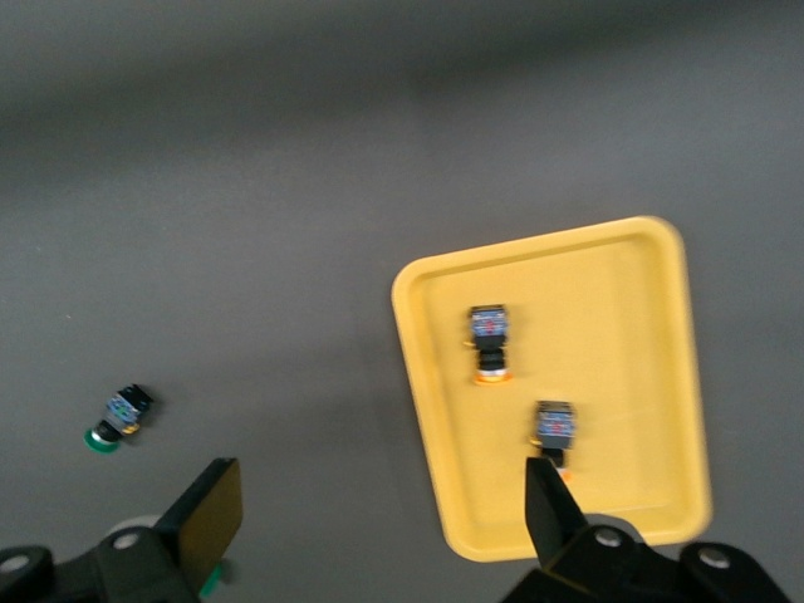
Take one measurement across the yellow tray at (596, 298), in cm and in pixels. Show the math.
True size ≈ 27.0 cm
Opposite edges: (420, 425), (696, 372)
Size in pixels = √((696 - 420)² + (425 - 372)²) = 281 px
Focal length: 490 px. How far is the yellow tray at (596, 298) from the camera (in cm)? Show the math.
Distance = focal length × true size / size in pixels = 490 × 27.0 / 281 = 47.1 cm
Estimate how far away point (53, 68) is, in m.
0.50
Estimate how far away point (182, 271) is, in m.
0.53
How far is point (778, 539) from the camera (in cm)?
50.7
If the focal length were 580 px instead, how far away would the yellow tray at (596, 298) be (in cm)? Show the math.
Distance = focal length × true size / size in pixels = 580 × 27.0 / 281 = 55.7 cm
